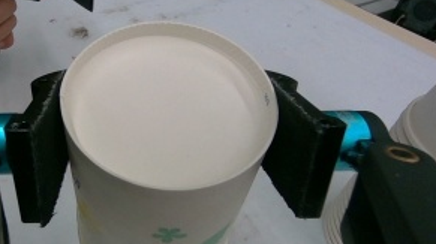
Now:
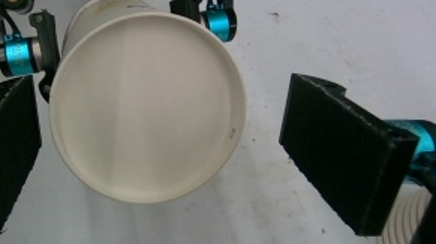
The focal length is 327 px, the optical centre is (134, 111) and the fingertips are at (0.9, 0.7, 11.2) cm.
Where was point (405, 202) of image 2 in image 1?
[338, 199]
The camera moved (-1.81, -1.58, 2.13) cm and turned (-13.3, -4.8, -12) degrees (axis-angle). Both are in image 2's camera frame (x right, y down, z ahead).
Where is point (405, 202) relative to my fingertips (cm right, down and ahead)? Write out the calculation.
Same point in image 1: (338, 199)
Lens distortion: small
Without the rotation = (338, 199) rotated by (13.3, 4.8, 12) degrees = (351, 167)
Shift in x = 351 - 405 = -54 px
Pixels from centre = 351 - 134 = 217 px
Depth = (focal length * move right - pixels from centre * move ahead) / shift = (327 * (-1.81) - 217 * 2.13) / (-54) = (-591.87 - 462.21) / (-54) = -1054.08 / (-54) = 19.5 cm
Right of the camera ~ 16.4 cm
Down from the camera ~ 5.5 cm
From the fingertips = (right, down, depth) - fingertips = (16.4, 5.5, 19.5) - (0.9, 0.7, 11.2) = (15.5, 4.8, 8.3) cm
If I closed now, would that point be between the fingertips? no
